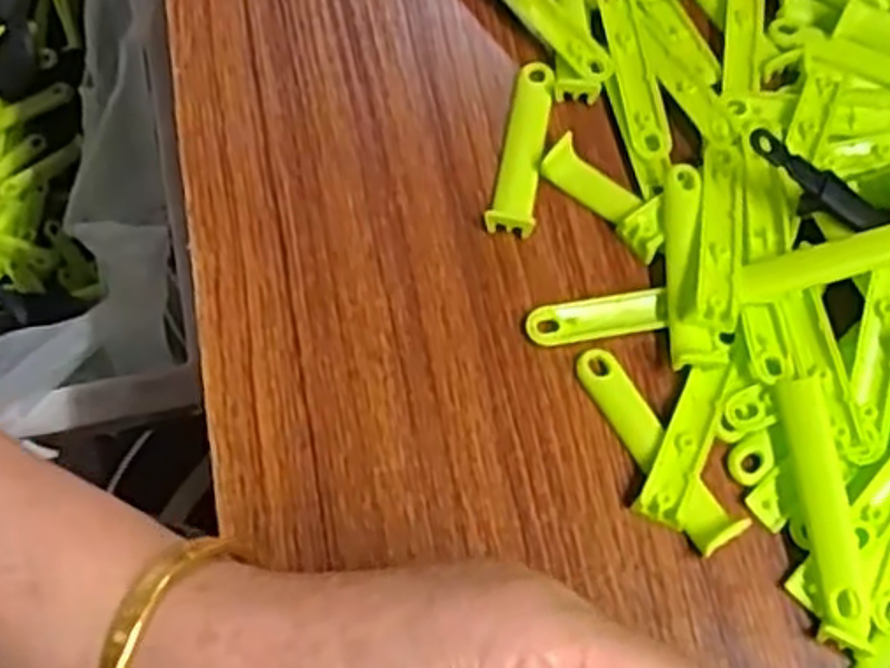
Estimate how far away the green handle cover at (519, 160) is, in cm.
37.5
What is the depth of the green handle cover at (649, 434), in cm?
33.1
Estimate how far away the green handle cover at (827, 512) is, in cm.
32.0
